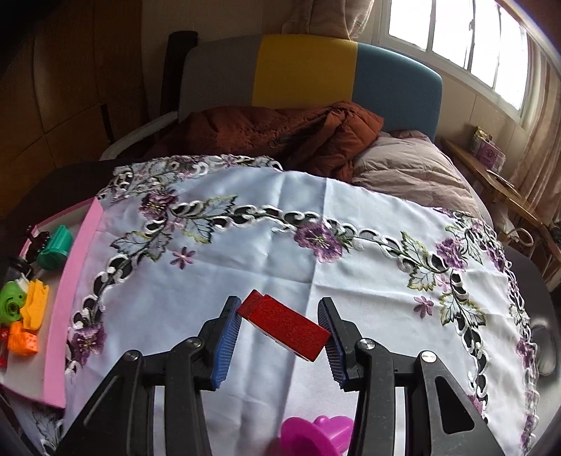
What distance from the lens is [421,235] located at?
0.267 m

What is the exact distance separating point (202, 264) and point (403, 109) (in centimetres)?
85.1

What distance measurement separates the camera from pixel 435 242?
259 mm

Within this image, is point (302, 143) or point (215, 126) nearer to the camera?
point (302, 143)

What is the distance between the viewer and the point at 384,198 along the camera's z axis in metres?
0.321

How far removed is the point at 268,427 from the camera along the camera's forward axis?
115 millimetres

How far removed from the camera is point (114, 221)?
24.0 centimetres

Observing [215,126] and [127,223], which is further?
[215,126]

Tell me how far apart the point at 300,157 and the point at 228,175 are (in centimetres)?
25.9

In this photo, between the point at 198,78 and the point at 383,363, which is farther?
the point at 198,78

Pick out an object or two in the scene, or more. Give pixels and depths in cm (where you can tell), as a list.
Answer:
- pink-walled box [75,281]
- embroidered cloth [281,218]: 26.5 cm
- window [452,39]
- chair [309,67]: 58.6 cm
- red block [285,327]: 9.1 cm

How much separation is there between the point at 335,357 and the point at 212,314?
0.418 feet

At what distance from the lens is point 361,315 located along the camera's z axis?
0.609ft

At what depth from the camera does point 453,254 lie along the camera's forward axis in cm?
24.6

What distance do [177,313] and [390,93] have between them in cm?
89.4

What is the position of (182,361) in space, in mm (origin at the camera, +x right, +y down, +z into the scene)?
(-35, 42, 64)

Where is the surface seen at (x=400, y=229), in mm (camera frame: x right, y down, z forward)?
(173, -22, 272)

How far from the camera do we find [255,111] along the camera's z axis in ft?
2.122
